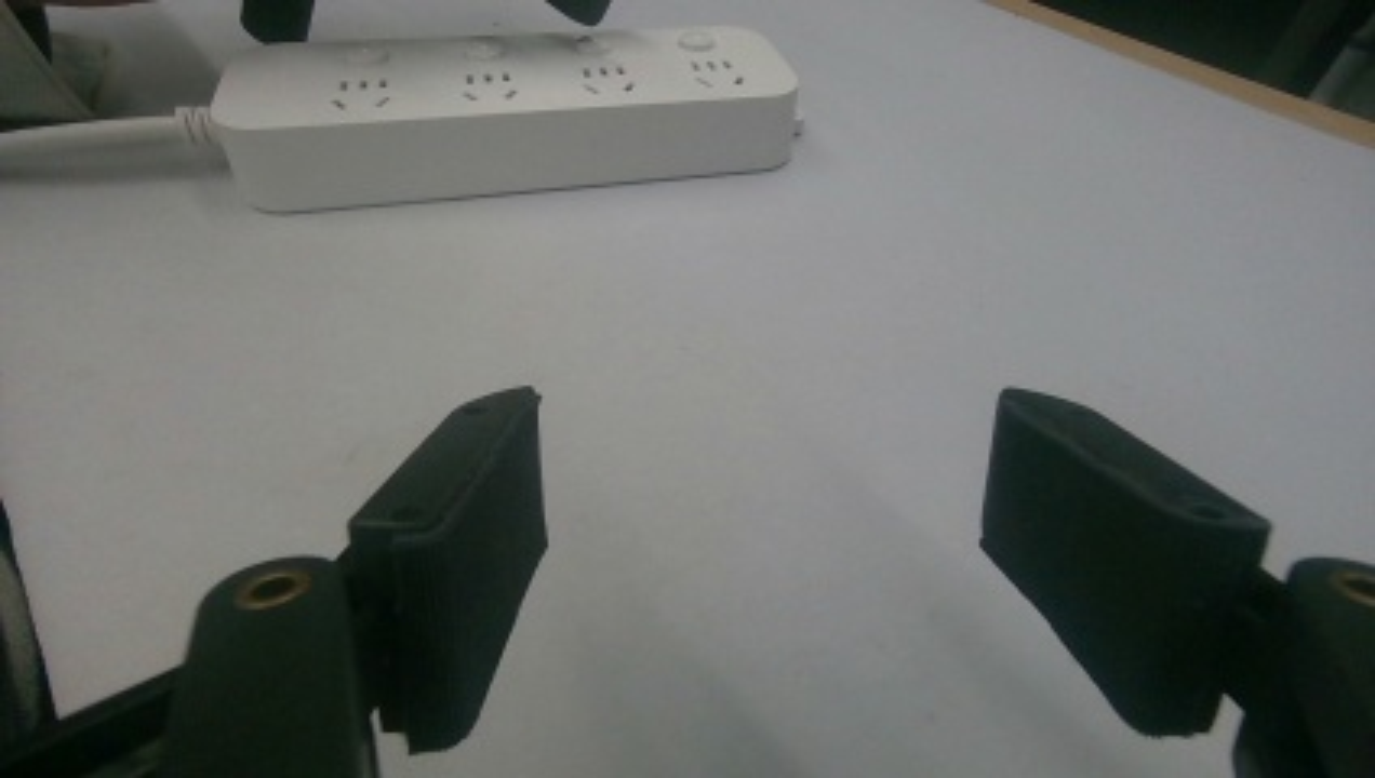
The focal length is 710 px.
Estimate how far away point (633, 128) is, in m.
0.251
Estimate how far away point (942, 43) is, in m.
0.386
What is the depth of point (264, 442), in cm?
17.4
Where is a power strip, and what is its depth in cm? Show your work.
Position in the image: (504, 98)
Edge pixels: (213, 134), (795, 89)
Apparent size = √((795 - 213)² + (134 - 89)²) = 584 px
Physical size ≈ 19.7 cm
Distance from the camera = focal length · physical size / apparent size = 710 · 19.7 / 584 = 24.0 cm
